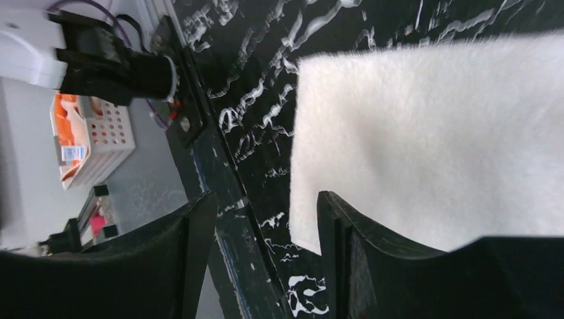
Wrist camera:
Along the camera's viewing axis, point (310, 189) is 25 centimeters out.
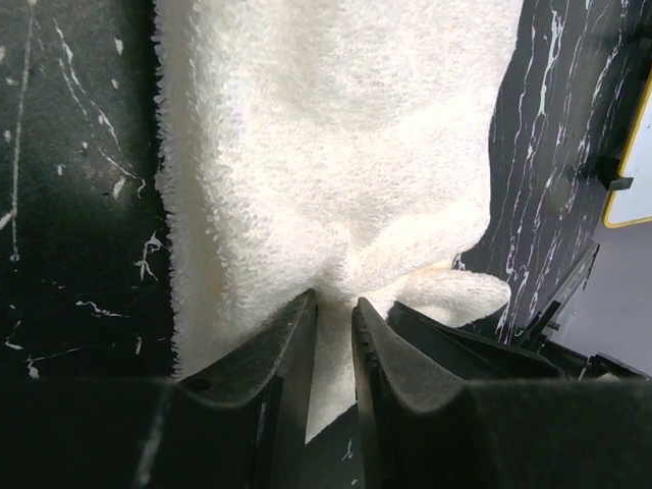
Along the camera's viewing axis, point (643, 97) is 45 centimeters out.
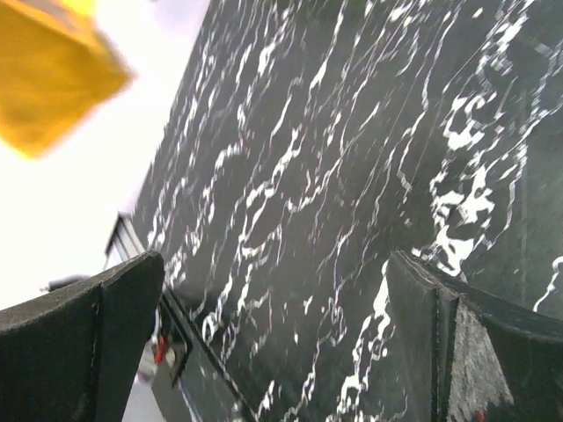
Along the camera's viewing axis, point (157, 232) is 65 centimeters out.
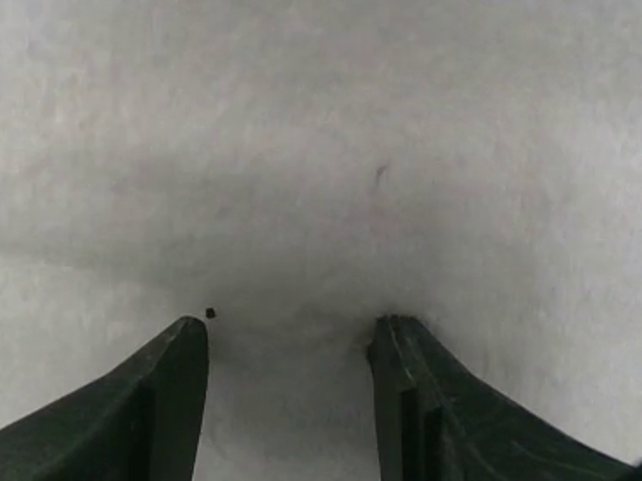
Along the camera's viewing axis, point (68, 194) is 15 centimeters out.
